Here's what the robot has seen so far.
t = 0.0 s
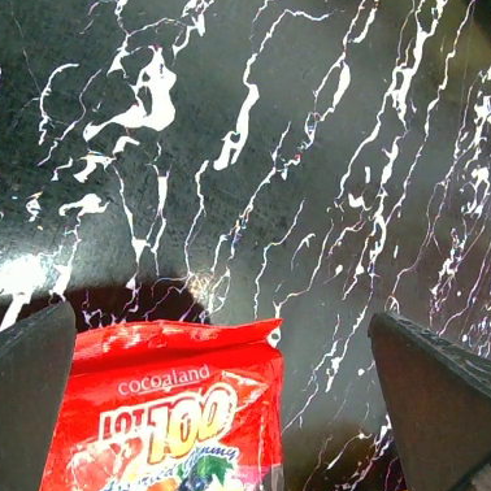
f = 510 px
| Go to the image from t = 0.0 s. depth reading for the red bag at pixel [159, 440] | 22 centimeters |
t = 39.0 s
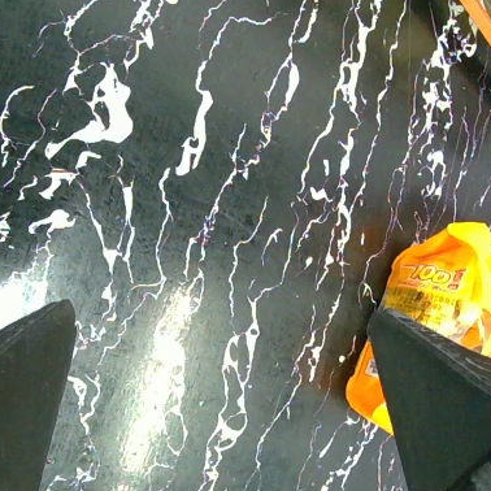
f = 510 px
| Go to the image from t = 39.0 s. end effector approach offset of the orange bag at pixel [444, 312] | 13 centimeters |
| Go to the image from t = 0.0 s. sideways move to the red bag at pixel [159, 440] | left by 3 centimeters |
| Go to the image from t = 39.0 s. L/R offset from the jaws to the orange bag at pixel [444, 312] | right by 16 centimeters |
